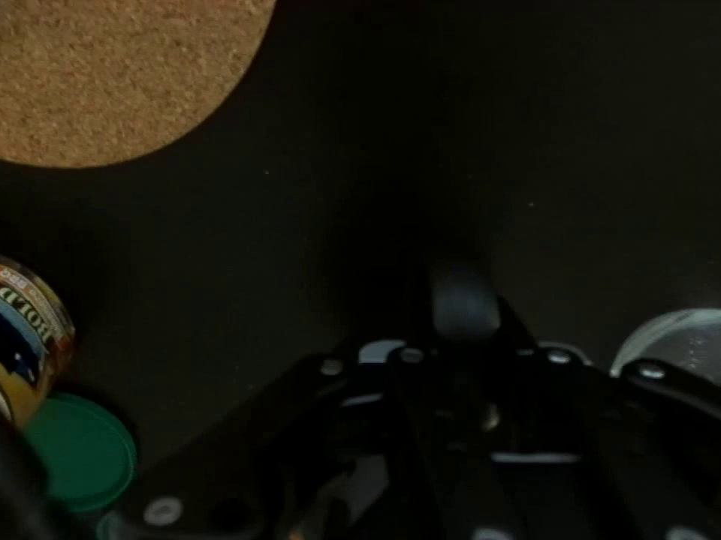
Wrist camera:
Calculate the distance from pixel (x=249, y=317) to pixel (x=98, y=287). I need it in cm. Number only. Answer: 7.2
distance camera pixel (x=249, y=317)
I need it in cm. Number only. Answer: 26.7
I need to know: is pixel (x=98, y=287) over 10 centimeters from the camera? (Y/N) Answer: Y
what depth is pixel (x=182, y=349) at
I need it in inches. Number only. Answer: 10.8
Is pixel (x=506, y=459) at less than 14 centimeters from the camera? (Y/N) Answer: Y
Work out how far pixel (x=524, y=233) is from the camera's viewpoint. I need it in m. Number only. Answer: 0.252
